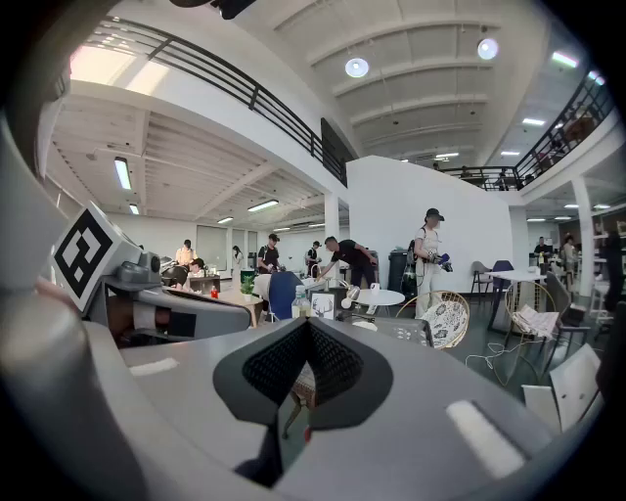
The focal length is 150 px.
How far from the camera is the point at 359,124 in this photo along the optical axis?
4288 mm

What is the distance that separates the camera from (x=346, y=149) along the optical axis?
472.6 centimetres

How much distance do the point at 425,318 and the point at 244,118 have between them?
8.995 ft

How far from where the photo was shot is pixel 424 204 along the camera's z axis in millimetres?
2734

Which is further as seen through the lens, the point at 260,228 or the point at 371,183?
the point at 260,228

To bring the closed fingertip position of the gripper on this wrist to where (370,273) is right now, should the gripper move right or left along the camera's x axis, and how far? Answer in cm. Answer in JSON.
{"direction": "right", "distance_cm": 100.3}

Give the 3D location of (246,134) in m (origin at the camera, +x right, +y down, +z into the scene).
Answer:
(-0.772, -1.328, 1.436)

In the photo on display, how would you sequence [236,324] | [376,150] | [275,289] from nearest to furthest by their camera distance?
[236,324]
[275,289]
[376,150]

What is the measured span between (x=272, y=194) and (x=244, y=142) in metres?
2.168

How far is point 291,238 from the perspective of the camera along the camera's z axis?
627.6cm

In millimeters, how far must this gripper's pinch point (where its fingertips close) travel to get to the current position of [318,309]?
707

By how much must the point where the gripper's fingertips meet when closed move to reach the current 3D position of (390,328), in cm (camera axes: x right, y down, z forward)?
(41.6, 37.4, 54.9)

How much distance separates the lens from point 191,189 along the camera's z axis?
9.494 feet

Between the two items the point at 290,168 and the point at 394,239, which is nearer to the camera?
the point at 290,168

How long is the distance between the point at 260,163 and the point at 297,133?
0.964m

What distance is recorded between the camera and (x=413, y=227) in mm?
2864

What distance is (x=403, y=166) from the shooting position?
118.84 inches

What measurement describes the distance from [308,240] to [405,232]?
3688 mm

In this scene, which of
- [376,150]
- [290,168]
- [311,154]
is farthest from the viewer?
[376,150]

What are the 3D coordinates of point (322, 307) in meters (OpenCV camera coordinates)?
(0.056, 0.331, 0.756)

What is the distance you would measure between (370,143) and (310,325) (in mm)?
6965

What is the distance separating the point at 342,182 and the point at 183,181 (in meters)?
4.087

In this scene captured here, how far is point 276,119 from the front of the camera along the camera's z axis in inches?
84.58

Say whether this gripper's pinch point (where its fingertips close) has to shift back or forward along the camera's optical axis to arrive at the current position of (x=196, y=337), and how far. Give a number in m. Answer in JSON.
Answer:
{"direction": "back", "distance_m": 0.025}

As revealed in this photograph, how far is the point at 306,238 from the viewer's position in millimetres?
5960

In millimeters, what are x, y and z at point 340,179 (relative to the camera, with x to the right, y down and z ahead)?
(843, -1925, 4039)
